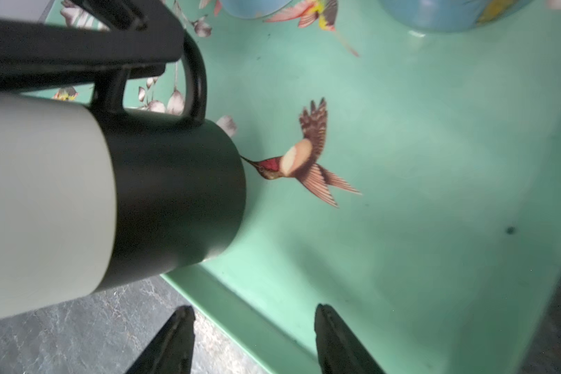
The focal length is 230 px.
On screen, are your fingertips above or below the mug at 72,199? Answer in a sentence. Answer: In the picture, the fingertips are below the mug at 72,199.
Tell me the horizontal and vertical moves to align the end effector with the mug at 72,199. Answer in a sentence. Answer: The horizontal and vertical correction to target the mug at 72,199 is 0.054 metres left and 0.051 metres up.
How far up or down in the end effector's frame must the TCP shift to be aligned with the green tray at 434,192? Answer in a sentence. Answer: The gripper's vertical error to the green tray at 434,192, expressed in its own frame, is 0.030 metres up.
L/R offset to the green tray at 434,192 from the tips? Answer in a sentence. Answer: Compared with the fingertips, the green tray at 434,192 sits off to the side by 0.093 metres right.
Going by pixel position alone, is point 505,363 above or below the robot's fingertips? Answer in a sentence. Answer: Point 505,363 appears below the robot's fingertips in the shot.
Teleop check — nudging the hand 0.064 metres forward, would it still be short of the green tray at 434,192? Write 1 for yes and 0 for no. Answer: 0
